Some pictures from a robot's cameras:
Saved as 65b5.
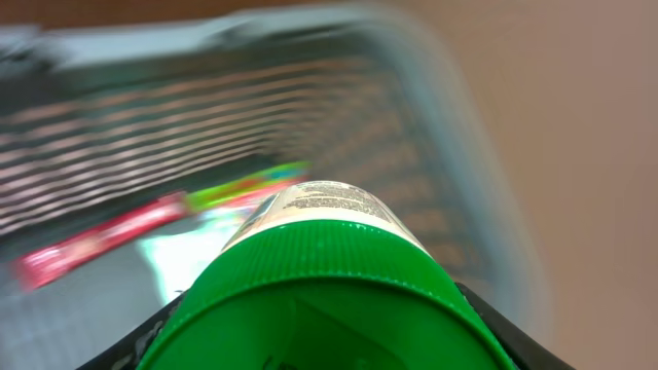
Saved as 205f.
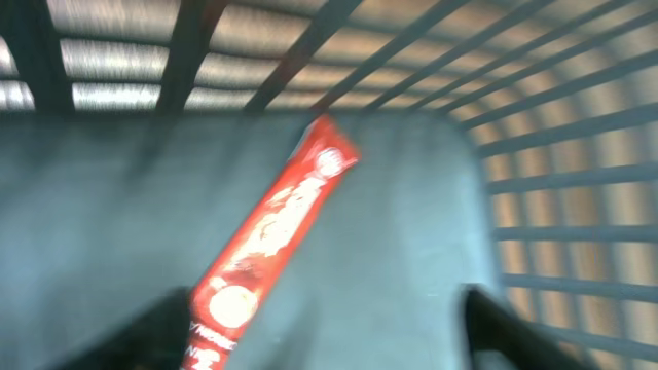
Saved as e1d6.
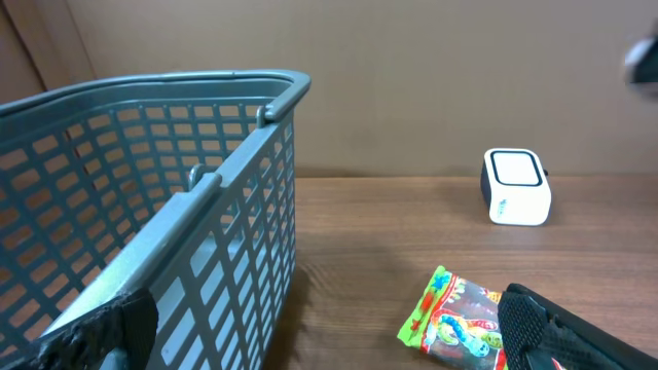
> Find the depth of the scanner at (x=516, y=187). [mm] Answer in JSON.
{"estimate_mm": 534}
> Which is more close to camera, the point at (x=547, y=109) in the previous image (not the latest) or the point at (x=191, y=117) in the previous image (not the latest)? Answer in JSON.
{"estimate": "point at (x=191, y=117) in the previous image (not the latest)"}
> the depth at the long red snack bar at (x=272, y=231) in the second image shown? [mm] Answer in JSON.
{"estimate_mm": 173}
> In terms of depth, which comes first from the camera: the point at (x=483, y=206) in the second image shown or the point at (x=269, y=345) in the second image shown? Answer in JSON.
{"estimate": "point at (x=269, y=345) in the second image shown"}
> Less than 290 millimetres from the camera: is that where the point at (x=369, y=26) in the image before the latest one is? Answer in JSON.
{"estimate": true}
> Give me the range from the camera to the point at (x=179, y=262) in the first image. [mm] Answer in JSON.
{"estimate_mm": 387}
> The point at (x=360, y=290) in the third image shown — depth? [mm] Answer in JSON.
{"estimate_mm": 453}
